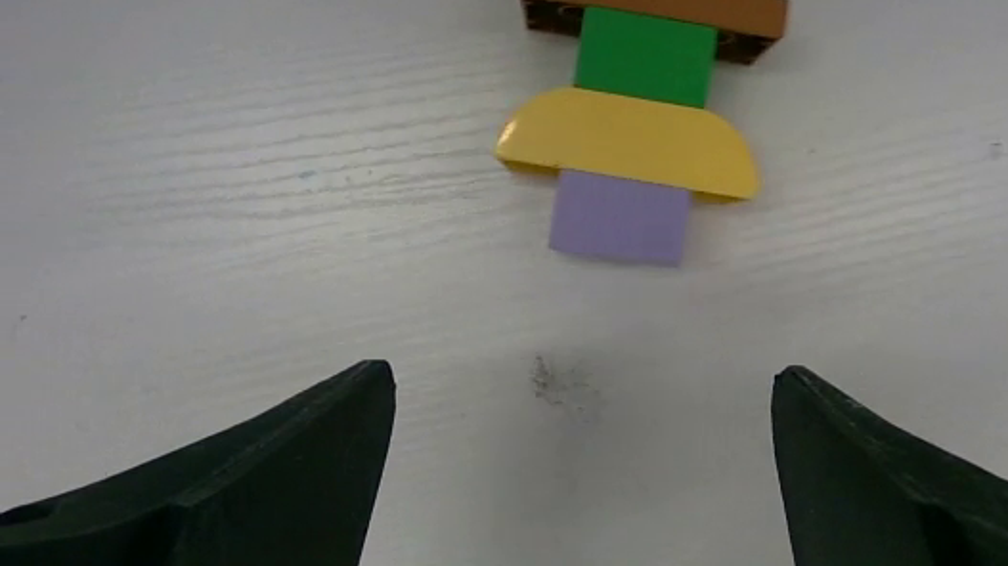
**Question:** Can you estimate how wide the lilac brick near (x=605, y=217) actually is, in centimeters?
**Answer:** 1.9 centimetres.

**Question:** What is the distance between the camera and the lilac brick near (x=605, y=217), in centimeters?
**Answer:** 17.7 centimetres.

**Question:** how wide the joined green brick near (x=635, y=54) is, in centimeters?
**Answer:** 1.8 centimetres.

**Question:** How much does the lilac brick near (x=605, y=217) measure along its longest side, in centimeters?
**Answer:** 3.1 centimetres.

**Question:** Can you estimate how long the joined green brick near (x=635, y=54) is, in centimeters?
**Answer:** 3.1 centimetres.

